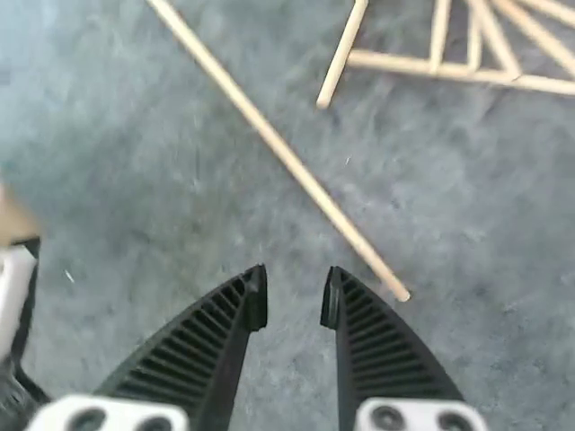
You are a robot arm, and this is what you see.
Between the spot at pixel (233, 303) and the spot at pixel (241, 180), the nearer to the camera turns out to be the spot at pixel (233, 303).
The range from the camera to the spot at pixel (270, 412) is 19 cm.
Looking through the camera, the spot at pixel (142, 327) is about 19 cm away.
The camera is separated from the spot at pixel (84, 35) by 19 cm.
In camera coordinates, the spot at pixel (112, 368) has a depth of 19 cm.
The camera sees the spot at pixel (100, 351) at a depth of 19 cm.
